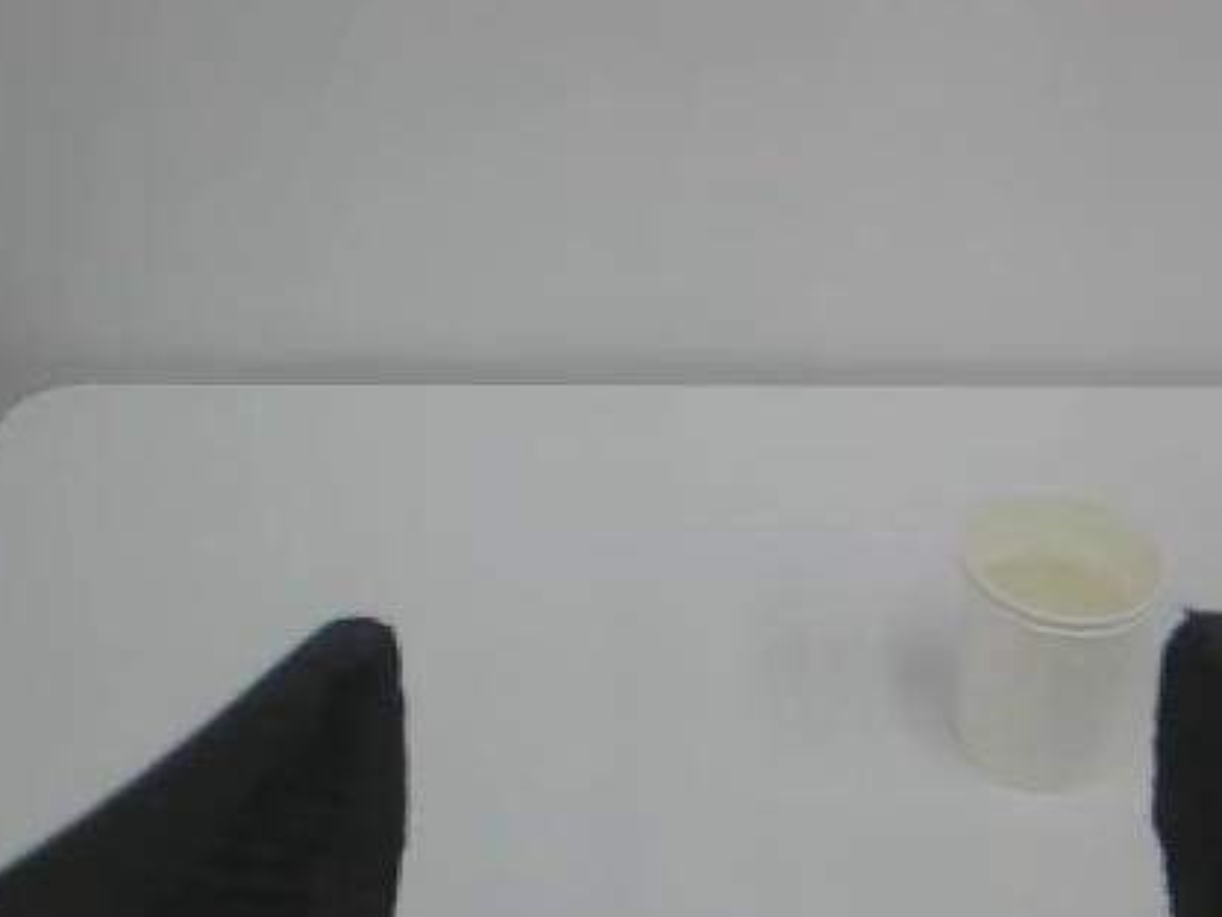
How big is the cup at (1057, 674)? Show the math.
Physical span ≈ 10.4 cm
Edge pixels: (1052, 790), (1066, 493)
Apparent span = sqrt((1066 - 1052)^2 + (790 - 493)^2) = 297 px
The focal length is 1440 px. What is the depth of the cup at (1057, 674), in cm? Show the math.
Depth = focal length * physical span / apparent span = 1440 * 10.4 / 297 = 50.4 cm
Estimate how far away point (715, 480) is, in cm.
66.3
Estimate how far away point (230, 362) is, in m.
0.735
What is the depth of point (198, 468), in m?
0.658
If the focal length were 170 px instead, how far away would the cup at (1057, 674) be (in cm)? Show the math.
Depth = focal length * physical span / apparent span = 170 * 10.4 / 297 = 6.0 cm
